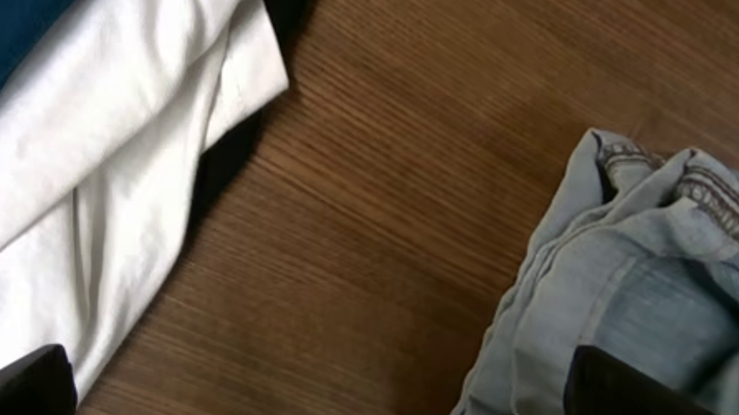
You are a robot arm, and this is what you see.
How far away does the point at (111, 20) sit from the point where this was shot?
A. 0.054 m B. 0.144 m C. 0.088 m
B.
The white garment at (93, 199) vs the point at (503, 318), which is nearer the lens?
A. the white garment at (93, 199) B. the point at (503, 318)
A.
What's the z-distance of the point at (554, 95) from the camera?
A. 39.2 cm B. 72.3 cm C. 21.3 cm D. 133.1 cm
C.
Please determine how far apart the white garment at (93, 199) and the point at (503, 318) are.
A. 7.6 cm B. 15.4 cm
B.
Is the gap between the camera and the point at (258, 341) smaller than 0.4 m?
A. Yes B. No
A.
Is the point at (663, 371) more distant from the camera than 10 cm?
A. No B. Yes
B.
